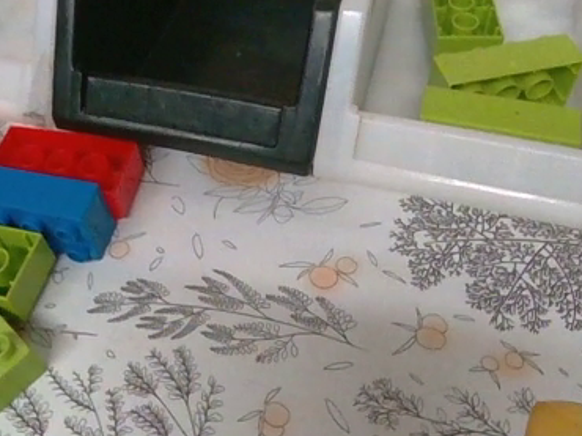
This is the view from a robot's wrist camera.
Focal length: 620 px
Query: Is the camera closer to the surface at x=417, y=85 than to the surface at x=16, y=317? Write 1 for yes and 0 for no.
Result: 0
Query: At what distance from the camera does the surface at x=76, y=153 appear? Roughly is fine. Tell me briefly.
Result: About 11 inches from the camera.
Query: Would you say the surface at x=172, y=307 lies more than 20 inches from where the camera is? Write 1 for yes and 0 for no.
Result: 0
